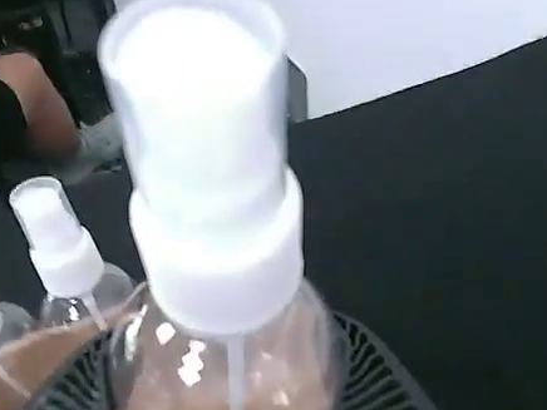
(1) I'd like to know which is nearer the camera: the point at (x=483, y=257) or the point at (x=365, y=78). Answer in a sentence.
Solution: In the depth comparison of the point at (x=483, y=257) and the point at (x=365, y=78), the closer one is the point at (x=483, y=257).
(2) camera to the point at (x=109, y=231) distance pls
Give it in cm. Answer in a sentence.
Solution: The distance from the camera to the point at (x=109, y=231) is 36.9 centimeters.
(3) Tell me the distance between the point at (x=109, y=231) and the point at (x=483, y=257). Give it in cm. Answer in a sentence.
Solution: A string stretched from the point at (x=109, y=231) to the point at (x=483, y=257) would measure 23.1 centimeters.
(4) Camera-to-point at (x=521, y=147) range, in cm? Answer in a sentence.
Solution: Relative to the camera, the point at (x=521, y=147) sits at a depth of 39.0 centimeters.
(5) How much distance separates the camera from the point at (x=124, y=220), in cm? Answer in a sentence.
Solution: As far as I can tell, the point at (x=124, y=220) is 37.8 centimeters from the camera.
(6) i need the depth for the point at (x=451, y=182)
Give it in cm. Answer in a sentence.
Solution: As far as I can tell, the point at (x=451, y=182) is 37.2 centimeters from the camera.
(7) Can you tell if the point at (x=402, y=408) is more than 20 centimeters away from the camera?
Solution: no
